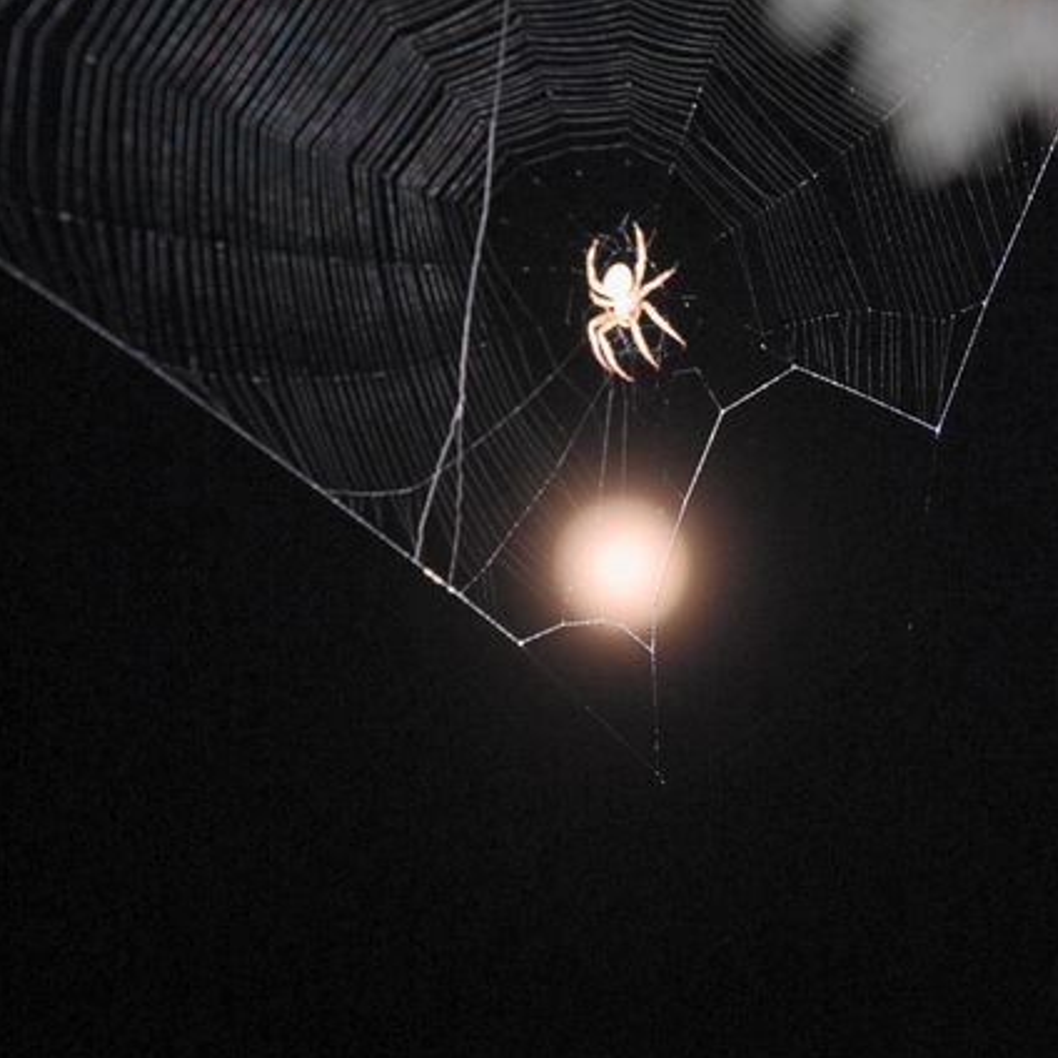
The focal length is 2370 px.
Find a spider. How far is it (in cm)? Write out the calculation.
Location: (625, 305)
Edges: (622, 378), (632, 223)
Size in pixels = √((632 - 622)² + (378 - 223)²) = 155 px
Real size ≈ 3.4 cm
Depth = focal length × real size / size in pixels = 2370 × 3.4 / 155 = 52.0 cm
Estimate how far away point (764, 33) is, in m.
0.487
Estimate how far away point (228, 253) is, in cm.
43.7
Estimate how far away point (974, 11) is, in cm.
46.5
